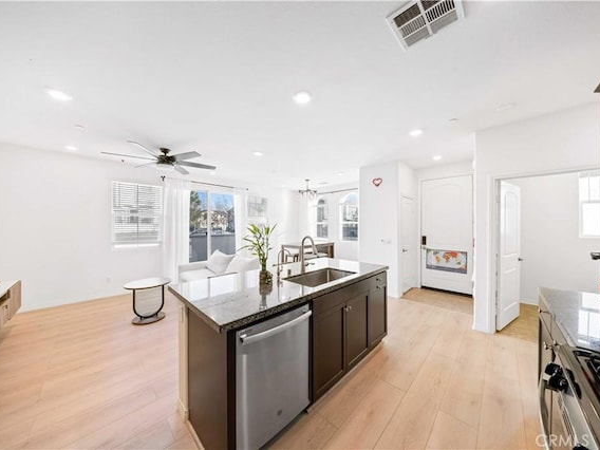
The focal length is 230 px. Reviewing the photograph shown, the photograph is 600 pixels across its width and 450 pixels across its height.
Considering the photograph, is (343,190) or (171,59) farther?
(343,190)

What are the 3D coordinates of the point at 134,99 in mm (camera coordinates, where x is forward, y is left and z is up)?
(2253, 1620, 1225)

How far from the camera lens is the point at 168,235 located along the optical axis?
506 centimetres

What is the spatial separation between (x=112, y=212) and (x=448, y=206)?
6.69 m

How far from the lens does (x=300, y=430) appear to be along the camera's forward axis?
163 cm

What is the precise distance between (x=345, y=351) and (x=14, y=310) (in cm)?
409

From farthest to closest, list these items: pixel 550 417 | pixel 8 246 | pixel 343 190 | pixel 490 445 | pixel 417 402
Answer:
pixel 343 190 → pixel 8 246 → pixel 417 402 → pixel 490 445 → pixel 550 417

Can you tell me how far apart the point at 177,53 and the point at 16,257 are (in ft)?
14.7

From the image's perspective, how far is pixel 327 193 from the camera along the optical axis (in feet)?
25.5

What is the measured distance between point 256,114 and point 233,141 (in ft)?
3.19

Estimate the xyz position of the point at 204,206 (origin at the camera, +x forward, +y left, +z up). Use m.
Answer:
(5.95, 2.47, 0.48)

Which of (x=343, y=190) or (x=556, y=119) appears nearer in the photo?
(x=556, y=119)

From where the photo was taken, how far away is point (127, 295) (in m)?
4.55

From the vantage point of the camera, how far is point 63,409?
1.80 m

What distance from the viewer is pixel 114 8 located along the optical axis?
4.28ft

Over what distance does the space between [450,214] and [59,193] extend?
7.25m

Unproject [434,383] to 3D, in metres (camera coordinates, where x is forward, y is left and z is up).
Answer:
(2.10, -1.22, -1.44)

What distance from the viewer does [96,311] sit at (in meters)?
3.74

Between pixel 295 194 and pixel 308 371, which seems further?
pixel 295 194

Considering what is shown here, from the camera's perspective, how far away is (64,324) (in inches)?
127

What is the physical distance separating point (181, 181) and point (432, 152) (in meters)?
5.17

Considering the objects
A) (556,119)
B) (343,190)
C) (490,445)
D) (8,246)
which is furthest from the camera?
(343,190)

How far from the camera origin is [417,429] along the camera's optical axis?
164cm
